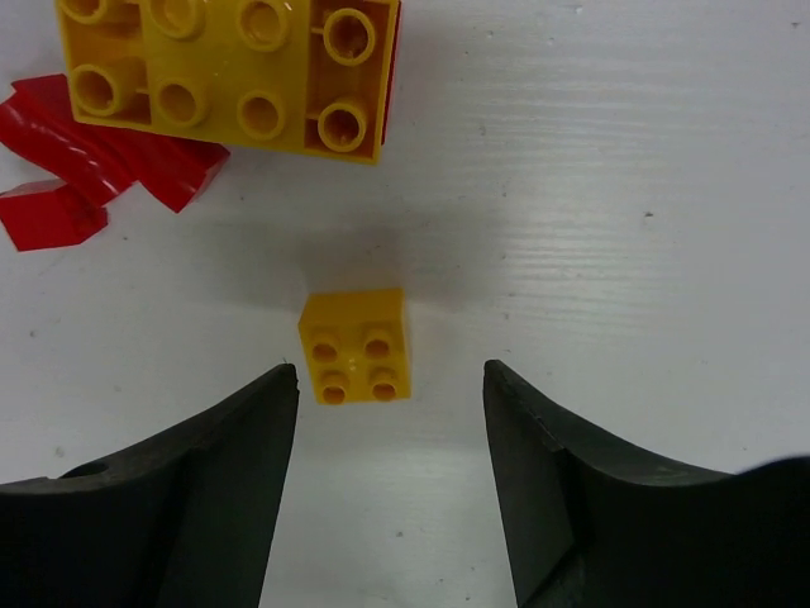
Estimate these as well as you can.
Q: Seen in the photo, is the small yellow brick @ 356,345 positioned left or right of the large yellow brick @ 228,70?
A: right
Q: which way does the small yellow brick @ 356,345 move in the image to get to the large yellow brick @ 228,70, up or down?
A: up
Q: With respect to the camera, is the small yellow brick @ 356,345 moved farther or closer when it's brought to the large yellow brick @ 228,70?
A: closer
